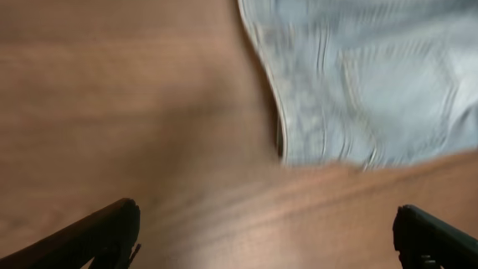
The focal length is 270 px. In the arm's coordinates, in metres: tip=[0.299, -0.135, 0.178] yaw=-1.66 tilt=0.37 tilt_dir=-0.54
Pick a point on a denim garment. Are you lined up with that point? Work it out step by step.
Denim garment: pixel (395, 46)
Spot straight below the gripper: (237, 128)
Error right in the picture ≈ 0.171 m
Error up in the picture ≈ 0.088 m
Picture right, in the arm's axes = (cos(yaw), sin(yaw)) = (cos(-1.66), sin(-1.66)) = (-0.089, -0.996)
Picture up, in the arm's axes = (-sin(yaw), cos(yaw)) = (0.996, -0.089)
Move = error right × picture right + error up × picture up = 0.171 × (-0.089, -0.996) + 0.088 × (0.996, -0.089) = (0.072, -0.178) m
New position = tip + move = (0.299, -0.135) + (0.072, -0.178) = (0.371, -0.313) m
Length of the move = √(0.072² + (-0.178)²) = 0.192 m
Lined up (within 0.02 m)? 0.192 ≥ 0.02, so no
